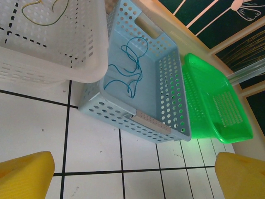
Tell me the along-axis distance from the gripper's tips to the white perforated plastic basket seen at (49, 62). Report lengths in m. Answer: 0.078
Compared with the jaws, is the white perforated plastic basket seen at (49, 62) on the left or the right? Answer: left
